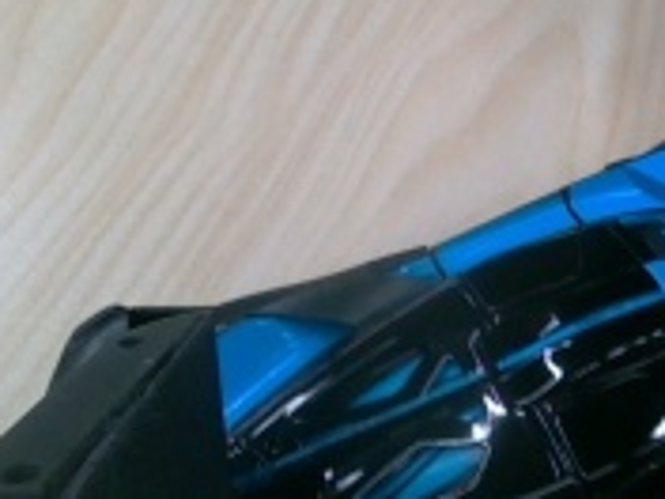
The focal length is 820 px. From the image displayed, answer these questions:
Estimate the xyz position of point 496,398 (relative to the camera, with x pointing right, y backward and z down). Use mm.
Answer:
(22, -106, 20)

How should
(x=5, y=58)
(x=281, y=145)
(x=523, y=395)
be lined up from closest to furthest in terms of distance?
(x=523, y=395), (x=281, y=145), (x=5, y=58)

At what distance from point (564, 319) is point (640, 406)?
1.5 cm

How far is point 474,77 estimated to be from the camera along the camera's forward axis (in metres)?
0.190

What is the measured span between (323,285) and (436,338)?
21 mm

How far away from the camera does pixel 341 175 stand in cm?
17.8

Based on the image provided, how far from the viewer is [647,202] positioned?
13.2cm

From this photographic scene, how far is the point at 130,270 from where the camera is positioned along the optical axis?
17.1cm

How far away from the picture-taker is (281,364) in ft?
0.394

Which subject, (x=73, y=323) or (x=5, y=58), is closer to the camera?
(x=73, y=323)

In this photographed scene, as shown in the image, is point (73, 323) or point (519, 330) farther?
point (73, 323)

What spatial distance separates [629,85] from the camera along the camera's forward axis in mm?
182

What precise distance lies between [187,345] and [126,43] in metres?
0.144

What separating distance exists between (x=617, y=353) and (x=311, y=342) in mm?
44

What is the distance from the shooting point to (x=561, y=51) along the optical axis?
7.56 inches

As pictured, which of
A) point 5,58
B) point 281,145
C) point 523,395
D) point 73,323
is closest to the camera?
point 523,395

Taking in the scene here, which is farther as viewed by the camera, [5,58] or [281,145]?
[5,58]

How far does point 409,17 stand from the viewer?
206 mm

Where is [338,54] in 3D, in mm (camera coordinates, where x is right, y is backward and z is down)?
(2, -201, -46)

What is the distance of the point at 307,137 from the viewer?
0.186m

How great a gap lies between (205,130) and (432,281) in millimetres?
87

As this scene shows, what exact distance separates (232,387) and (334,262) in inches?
1.98

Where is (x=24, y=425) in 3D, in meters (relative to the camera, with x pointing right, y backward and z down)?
(-0.026, -0.073, 0.015)
